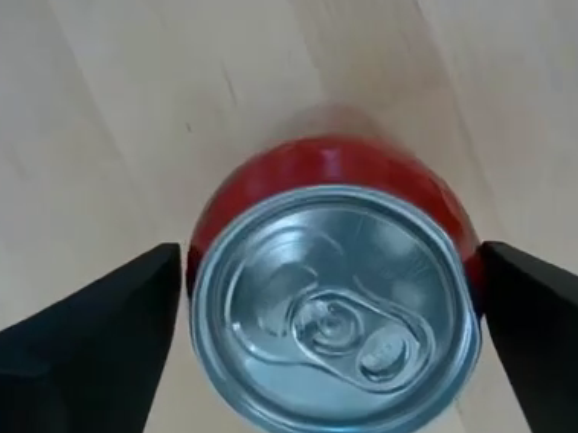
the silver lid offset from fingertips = 11 mm right, then 1 mm down, then 14 mm back.
